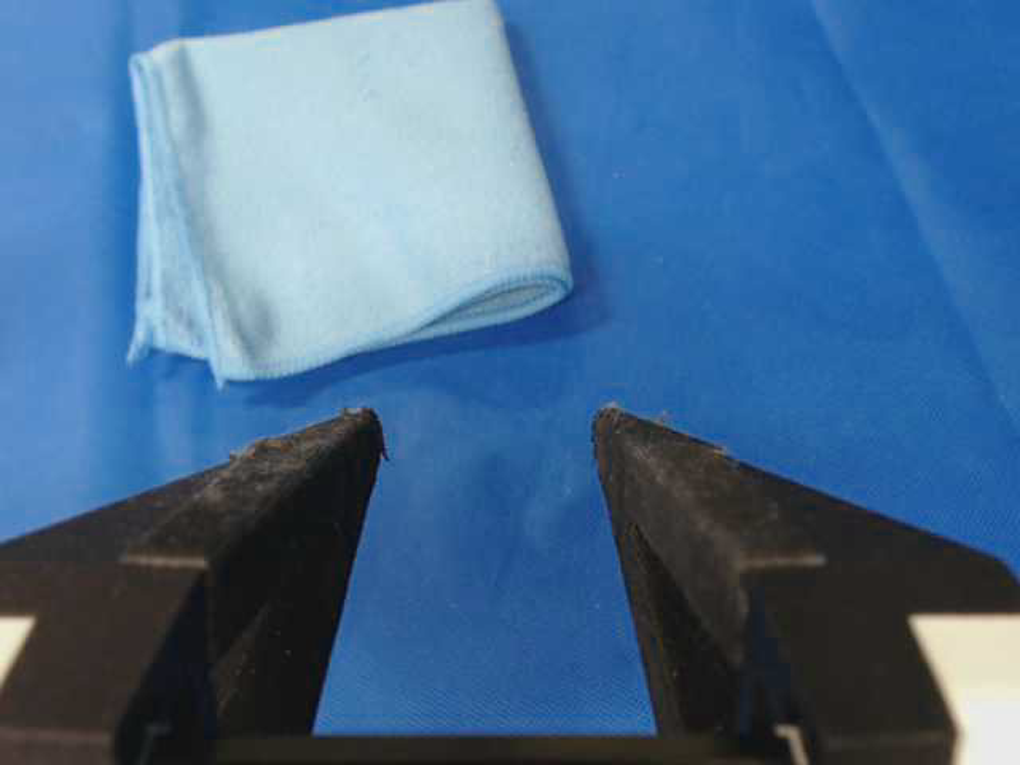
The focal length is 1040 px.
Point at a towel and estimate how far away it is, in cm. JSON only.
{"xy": [345, 184], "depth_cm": 37.4}
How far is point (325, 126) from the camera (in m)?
0.387
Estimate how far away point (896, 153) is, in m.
0.379
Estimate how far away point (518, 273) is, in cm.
34.1
